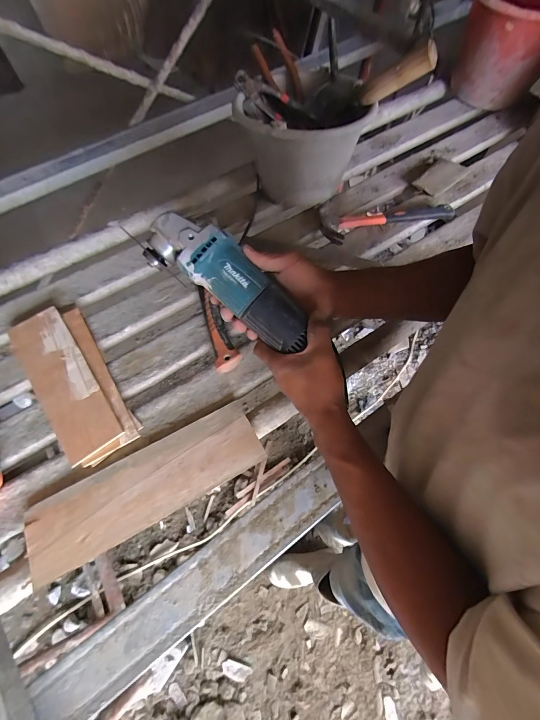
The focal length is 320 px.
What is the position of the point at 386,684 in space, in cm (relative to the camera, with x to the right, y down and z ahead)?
(39.2, 109.3, 107.9)

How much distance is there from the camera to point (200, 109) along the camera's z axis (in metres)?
0.93

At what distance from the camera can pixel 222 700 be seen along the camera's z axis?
104.1cm

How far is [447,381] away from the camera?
0.956 feet

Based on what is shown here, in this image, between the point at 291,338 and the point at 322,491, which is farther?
the point at 322,491

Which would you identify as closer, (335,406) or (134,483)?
(335,406)

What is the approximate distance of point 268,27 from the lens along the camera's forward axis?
160.3 centimetres

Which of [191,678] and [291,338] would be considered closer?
[291,338]

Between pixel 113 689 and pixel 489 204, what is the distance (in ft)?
2.28

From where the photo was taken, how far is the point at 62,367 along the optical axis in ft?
1.63

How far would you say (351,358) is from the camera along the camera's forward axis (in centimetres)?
52.0

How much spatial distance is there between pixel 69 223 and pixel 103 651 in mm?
1462

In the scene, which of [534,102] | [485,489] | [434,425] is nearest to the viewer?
[485,489]

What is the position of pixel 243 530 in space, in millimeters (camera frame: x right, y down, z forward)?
(-39, 253, 475)

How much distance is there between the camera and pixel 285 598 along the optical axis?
45.21 inches

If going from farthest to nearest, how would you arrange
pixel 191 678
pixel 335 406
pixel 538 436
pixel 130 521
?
pixel 191 678
pixel 130 521
pixel 335 406
pixel 538 436

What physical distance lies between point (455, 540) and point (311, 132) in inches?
22.34

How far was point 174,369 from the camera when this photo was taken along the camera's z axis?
1.716ft

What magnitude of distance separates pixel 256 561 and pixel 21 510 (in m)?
0.32

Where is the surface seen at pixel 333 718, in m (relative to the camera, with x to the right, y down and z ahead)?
(0.207, 1.171, 1.046)

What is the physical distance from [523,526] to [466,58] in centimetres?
104.1

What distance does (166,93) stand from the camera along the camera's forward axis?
927 mm

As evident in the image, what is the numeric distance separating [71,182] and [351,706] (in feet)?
6.00
